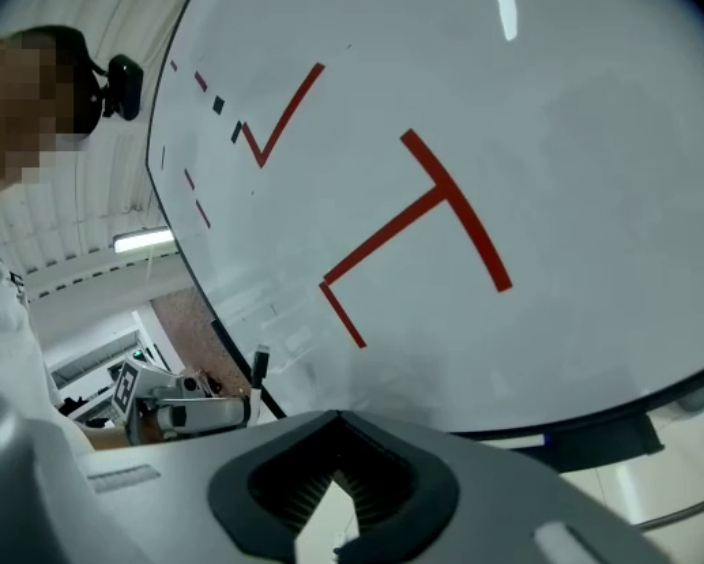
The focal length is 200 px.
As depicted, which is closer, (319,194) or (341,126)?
(341,126)

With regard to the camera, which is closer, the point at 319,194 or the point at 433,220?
the point at 433,220

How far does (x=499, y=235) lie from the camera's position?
115 mm

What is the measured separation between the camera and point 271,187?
7.93 inches

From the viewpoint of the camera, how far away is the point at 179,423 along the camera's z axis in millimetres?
128

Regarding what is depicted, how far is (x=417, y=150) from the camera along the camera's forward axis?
12.4cm

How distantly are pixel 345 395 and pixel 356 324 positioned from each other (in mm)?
128

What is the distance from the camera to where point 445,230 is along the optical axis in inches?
5.21

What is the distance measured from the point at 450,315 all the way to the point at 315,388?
0.815 ft

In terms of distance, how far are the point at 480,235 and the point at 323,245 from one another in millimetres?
130

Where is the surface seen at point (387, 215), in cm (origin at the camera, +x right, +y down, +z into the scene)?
(2.6, -4.9, 15.1)

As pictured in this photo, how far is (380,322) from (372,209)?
9.8 cm

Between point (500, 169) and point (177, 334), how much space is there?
21.127ft

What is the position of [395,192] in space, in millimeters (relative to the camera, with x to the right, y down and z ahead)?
(31, -64, 142)

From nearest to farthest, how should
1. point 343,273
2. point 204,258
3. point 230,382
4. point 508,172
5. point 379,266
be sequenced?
point 508,172 → point 379,266 → point 343,273 → point 204,258 → point 230,382

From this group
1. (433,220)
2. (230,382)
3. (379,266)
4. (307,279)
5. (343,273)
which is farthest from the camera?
(230,382)

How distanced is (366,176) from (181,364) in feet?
21.264

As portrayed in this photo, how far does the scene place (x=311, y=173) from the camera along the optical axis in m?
0.171

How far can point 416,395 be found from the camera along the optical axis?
192mm

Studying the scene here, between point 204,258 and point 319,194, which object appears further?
point 204,258

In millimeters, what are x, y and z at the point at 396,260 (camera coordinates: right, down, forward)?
(35, -17, 158)

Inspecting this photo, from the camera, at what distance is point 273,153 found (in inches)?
7.29

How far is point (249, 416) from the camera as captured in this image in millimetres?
150
